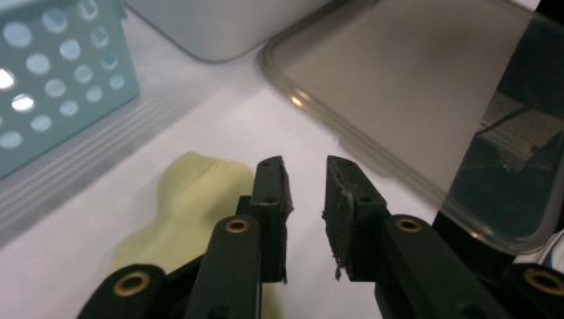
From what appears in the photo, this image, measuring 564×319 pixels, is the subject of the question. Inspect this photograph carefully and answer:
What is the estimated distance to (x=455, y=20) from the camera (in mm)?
308

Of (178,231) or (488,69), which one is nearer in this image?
(178,231)

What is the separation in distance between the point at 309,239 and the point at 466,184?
0.389ft

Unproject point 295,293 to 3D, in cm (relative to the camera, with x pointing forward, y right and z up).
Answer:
(14.6, 0.7, -6.8)

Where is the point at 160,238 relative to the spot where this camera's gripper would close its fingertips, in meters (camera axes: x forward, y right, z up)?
(0.007, -0.061, -0.026)

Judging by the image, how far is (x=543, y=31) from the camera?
0.327 meters

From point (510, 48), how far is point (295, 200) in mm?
293

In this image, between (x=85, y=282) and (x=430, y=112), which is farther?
(x=430, y=112)

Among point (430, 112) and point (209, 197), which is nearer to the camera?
point (209, 197)

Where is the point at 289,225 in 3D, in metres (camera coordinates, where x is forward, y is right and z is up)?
(0.164, 0.004, -0.038)

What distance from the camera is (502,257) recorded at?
170 mm

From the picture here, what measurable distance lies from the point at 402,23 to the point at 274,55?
14.9cm

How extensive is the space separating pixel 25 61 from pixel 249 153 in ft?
0.378

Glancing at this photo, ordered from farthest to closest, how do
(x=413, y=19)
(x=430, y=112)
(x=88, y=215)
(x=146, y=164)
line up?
(x=413, y=19) → (x=430, y=112) → (x=146, y=164) → (x=88, y=215)

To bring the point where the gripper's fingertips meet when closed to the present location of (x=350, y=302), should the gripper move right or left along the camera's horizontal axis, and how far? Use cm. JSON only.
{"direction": "right", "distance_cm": 2.6}

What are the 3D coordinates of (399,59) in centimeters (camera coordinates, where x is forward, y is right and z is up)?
(25.9, 10.6, 9.0)

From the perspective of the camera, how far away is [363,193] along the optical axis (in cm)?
7.8

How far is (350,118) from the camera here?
0.211m

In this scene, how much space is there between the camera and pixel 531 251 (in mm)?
170

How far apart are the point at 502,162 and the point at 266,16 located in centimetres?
20.4

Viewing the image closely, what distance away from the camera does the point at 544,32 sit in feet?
1.071

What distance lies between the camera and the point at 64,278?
0.436 ft

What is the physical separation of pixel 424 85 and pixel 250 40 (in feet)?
0.495

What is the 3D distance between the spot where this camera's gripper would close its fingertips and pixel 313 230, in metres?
0.062

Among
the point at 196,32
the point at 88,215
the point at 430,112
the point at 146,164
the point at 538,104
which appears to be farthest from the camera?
the point at 538,104

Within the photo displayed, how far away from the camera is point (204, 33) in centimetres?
19.7

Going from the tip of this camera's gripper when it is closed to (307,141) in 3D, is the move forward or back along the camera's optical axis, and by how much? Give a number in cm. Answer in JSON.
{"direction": "forward", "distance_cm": 8.4}
